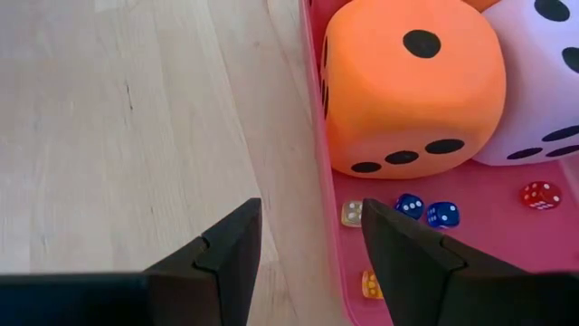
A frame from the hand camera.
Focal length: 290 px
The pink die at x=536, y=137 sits 13.1 cm from the gripper's fingertips.
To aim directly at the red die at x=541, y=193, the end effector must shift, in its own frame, down.
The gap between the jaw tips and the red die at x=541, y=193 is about 16.6 cm.
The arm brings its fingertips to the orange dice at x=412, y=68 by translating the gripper 4.4 cm right, 4.9 cm up and 3.8 cm forward.
